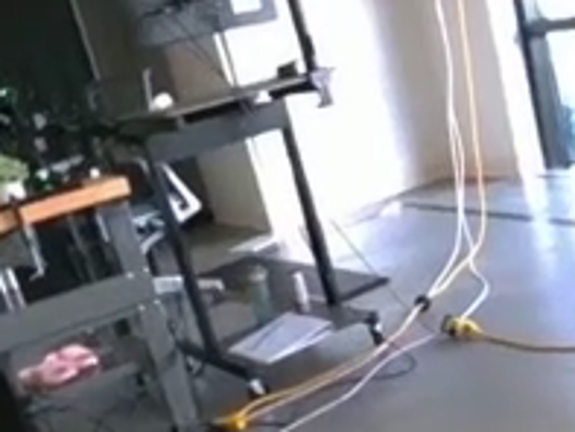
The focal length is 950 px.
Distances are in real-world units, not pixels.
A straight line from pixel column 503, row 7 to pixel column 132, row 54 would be 2.28 meters long.
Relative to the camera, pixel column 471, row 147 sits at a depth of 4.88 meters.
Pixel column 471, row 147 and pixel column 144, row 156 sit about 2.37 meters from each other.
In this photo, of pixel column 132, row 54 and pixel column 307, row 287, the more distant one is pixel column 307, row 287.
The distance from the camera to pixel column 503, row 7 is 4.67 meters.
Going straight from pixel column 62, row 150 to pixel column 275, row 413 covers 1.02 meters.
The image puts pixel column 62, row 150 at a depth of 3.02 meters.
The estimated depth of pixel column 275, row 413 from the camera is 2.95 meters.
